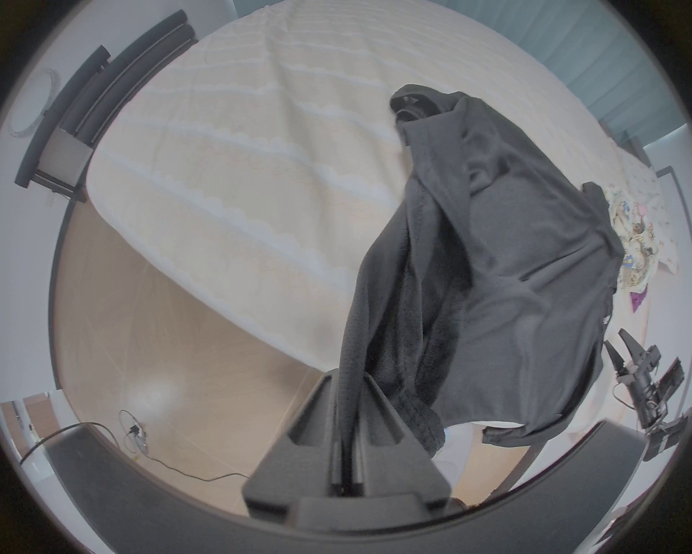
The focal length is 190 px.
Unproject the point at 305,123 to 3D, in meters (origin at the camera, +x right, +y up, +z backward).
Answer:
(-0.041, 0.157, -0.157)

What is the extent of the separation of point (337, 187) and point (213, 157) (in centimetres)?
14.2

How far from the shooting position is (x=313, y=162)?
0.501 ft

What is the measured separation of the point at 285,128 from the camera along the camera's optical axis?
6.06 inches

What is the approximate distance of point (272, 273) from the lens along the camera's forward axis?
0.147m

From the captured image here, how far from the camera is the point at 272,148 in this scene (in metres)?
0.153

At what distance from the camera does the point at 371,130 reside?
15.9 centimetres

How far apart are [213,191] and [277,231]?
0.279 feet

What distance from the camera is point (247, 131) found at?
15.4 cm

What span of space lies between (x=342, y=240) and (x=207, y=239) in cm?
12.5

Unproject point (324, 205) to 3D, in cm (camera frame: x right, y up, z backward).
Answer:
(-1.8, 6.0, -15.0)

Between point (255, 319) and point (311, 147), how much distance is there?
16.5cm

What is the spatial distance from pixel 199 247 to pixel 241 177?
77 millimetres

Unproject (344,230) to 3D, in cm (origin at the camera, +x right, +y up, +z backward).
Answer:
(-0.1, 3.8, -15.0)

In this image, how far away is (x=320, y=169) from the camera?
0.501ft

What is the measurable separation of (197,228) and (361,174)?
6.37 inches

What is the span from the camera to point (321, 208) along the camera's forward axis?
15.0cm

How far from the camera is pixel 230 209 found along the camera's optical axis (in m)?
0.149
